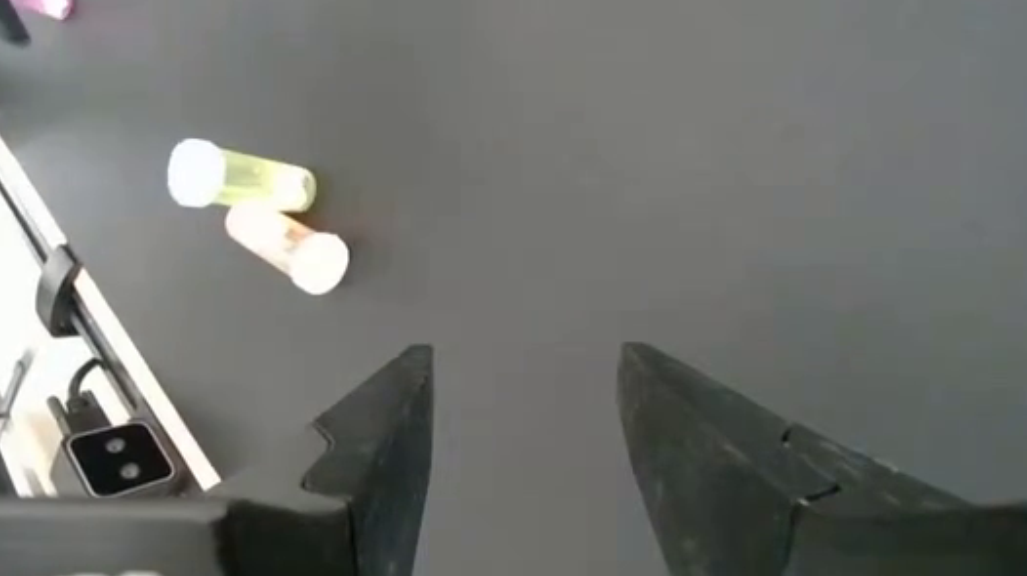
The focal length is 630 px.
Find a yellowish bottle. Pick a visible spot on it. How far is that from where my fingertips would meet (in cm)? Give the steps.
Where the fingertips would meet: at (525, 367), depth ≈ 10.9 cm
Yellowish bottle: at (215, 176), depth ≈ 24.9 cm
Forward = object depth - fingertip depth = 24.9 - 10.9 = 14.0 cm
Right of the fingertips ≈ -10.8 cm
Down from the fingertips ≈ -5.1 cm
Distance = √(forward² + right² + down²) = √(14.0² + (-10.8)² + (-5.1)²) = 18.4 cm
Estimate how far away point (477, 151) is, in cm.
25.5
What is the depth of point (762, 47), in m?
0.201
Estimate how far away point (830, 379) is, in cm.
18.7
